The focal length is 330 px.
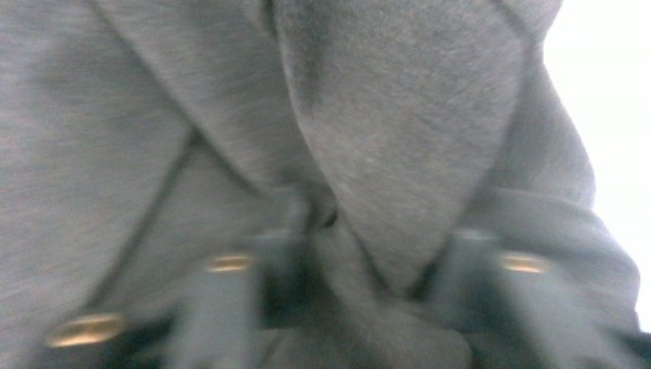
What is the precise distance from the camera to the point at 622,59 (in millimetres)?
129

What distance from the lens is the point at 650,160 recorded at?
0.12 m

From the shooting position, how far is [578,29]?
0.426ft

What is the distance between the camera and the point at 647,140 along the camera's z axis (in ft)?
0.40

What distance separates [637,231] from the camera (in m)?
0.12

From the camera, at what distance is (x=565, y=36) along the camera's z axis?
5.10 inches

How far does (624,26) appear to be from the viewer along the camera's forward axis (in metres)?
0.13

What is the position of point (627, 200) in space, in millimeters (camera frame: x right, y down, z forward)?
(107, 6, 118)

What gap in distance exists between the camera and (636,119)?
0.12m

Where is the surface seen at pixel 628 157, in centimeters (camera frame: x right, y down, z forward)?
(11.0, -1.0, 12.1)

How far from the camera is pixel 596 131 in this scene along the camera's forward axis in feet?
0.39

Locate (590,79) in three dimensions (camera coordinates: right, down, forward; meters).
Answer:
(0.103, -0.041, 0.129)
